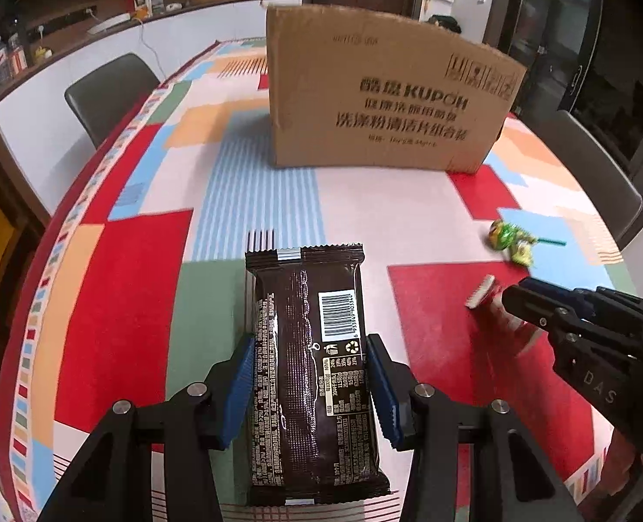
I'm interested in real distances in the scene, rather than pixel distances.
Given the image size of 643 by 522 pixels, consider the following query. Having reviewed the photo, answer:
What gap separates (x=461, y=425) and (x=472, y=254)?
171 millimetres

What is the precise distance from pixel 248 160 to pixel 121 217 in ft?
0.453

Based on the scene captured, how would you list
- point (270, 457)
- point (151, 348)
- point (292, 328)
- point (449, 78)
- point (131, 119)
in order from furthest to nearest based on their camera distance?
1. point (131, 119)
2. point (449, 78)
3. point (151, 348)
4. point (292, 328)
5. point (270, 457)

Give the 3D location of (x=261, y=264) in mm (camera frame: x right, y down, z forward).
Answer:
(-30, 2, 134)

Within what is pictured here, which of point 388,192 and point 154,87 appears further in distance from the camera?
point 154,87

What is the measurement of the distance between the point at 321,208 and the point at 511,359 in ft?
0.630

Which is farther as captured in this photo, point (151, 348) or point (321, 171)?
point (321, 171)

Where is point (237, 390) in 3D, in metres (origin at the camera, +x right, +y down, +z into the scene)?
(-0.029, 0.045, 0.082)

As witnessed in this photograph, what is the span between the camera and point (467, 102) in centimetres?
18.4

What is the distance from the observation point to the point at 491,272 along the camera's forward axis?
0.192 metres

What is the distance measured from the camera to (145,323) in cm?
14.7

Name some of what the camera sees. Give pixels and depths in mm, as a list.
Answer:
- dark snack bar (309, 359): 109 mm

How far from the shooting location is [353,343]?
0.113m

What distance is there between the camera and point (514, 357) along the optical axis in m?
0.151

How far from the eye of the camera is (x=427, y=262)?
0.192 meters

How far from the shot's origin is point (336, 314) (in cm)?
12.0

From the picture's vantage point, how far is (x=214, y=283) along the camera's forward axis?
170 millimetres

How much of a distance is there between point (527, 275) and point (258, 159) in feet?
0.934
